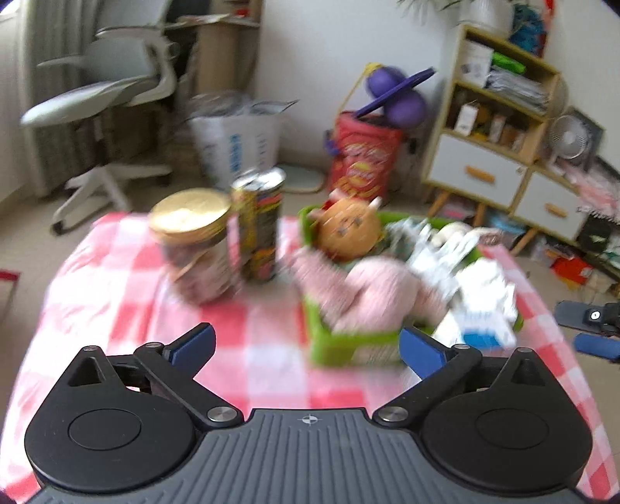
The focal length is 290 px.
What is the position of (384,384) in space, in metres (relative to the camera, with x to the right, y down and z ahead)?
(0.076, 0.123, 0.267)

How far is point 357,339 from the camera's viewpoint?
0.231 metres

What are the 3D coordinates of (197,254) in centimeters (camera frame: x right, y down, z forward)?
(-10.9, -0.7, 26.8)

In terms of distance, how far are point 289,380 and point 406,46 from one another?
1.222 metres

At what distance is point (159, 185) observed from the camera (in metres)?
1.131

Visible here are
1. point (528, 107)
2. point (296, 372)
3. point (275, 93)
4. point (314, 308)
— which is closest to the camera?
point (314, 308)

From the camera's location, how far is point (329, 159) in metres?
1.295

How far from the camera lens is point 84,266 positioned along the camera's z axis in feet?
1.088

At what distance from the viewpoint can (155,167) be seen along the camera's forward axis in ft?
3.546

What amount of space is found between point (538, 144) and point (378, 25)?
0.766 meters

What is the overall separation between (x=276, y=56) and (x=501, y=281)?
127.8 centimetres

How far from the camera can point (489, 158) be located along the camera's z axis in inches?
32.99

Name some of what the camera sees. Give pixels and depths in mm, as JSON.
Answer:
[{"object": "checked cloth", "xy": [116, 310], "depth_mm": 289}, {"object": "green basket", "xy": [349, 351], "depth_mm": 250}]

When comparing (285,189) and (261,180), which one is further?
(285,189)

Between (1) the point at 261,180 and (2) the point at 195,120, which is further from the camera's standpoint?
(2) the point at 195,120

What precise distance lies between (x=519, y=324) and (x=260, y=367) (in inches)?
11.37

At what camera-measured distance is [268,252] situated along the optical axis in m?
0.331

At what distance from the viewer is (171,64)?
0.801 metres
